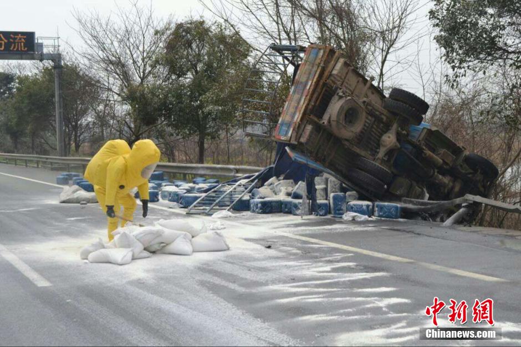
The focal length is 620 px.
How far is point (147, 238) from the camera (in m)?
7.555
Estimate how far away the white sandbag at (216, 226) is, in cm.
998.4
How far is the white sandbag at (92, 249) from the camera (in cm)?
756.2
